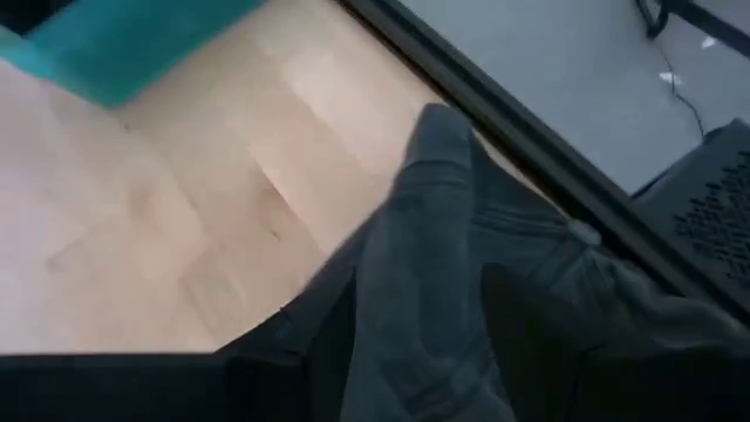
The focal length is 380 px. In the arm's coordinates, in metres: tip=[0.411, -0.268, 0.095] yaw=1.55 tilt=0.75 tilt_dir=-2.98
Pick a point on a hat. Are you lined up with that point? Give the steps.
Hat: at (440, 223)
Spot straight below the gripper: (421, 298)
Error right in the image ≈ 0.009 m
Error up in the image ≈ 0.029 m
Image right, in the arm's axes = (cos(yaw), sin(yaw)) = (cos(1.55), sin(1.55)) = (0.021, 1.000)
Image up, in the arm's axes = (-sin(yaw), cos(yaw)) = (-1.000, 0.021)
Move = error right * image right + error up * image up = 0.009 * (0.021, 1.000) + 0.029 * (-1.000, 0.021) = (-0.029, 0.010) m
Goal = tip + move = (0.411, -0.268) + (-0.029, 0.010) = (0.382, -0.258) m
Length of the move = sqrt((-0.029)^2 + 0.010^2) = 0.031 m
Lined up (within 0.02 m)? 0.031 >= 0.02, so no
